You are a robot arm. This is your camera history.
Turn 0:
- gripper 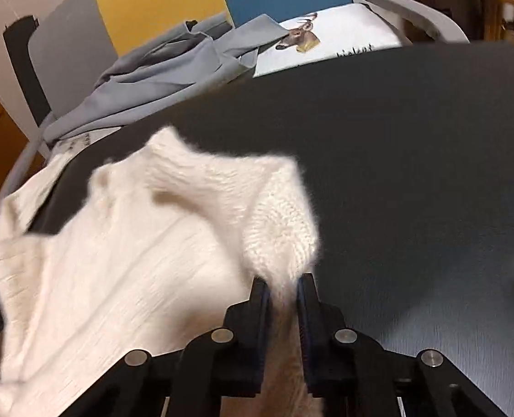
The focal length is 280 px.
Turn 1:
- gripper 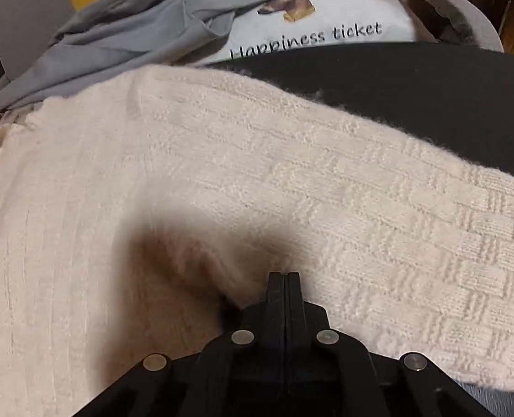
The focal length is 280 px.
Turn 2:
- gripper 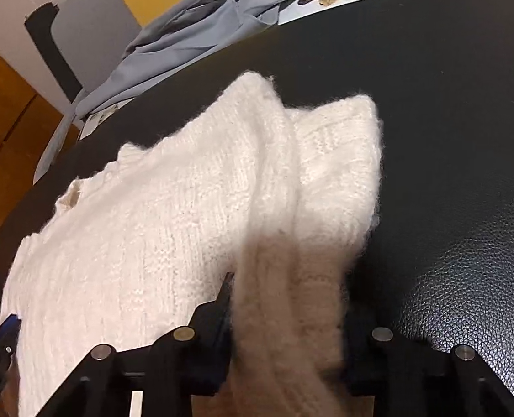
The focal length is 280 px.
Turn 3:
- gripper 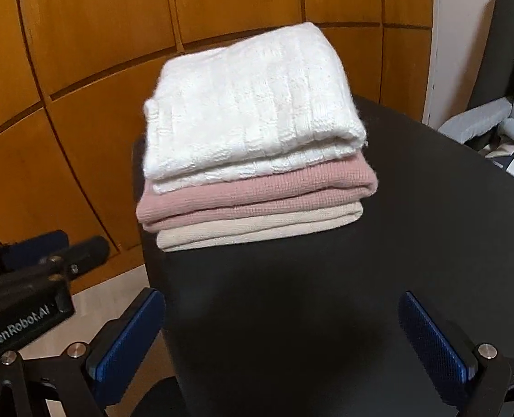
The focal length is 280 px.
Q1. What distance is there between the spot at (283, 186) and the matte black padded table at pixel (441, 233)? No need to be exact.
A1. Approximately 206 mm.

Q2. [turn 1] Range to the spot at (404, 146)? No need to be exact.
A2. Approximately 148 mm.

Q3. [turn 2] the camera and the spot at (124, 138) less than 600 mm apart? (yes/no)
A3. Yes.

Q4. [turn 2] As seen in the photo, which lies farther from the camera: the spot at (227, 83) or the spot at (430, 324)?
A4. The spot at (227, 83).

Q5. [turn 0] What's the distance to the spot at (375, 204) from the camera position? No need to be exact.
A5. Approximately 186 mm.

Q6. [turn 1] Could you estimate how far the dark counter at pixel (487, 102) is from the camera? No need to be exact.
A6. Approximately 171 mm.

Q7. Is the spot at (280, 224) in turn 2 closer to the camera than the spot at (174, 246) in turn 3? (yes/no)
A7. Yes.

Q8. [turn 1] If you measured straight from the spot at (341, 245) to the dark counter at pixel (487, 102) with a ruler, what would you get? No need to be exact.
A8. Approximately 202 mm.

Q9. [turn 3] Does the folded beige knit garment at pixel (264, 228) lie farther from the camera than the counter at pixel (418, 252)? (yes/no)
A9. Yes.

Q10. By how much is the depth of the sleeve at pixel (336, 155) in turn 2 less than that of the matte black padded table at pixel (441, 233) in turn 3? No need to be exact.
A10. 160 mm.

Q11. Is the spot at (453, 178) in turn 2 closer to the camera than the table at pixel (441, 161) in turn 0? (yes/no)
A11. Yes.

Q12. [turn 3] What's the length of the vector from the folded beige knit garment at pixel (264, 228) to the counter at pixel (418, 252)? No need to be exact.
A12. Approximately 186 mm.

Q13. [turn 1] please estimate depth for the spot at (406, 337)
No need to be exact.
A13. Approximately 103 mm.

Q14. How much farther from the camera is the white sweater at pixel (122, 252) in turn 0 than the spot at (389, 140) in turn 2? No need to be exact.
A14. 50 mm.

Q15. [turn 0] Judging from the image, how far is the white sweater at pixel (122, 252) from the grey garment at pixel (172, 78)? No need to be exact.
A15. Approximately 536 mm.

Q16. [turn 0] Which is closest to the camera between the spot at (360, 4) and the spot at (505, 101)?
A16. The spot at (505, 101).

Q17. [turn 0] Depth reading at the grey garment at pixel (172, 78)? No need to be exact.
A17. Approximately 601 mm.

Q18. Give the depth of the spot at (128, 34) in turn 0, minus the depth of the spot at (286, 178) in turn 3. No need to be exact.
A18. 374 mm.

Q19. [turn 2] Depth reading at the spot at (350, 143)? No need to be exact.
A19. Approximately 130 mm.

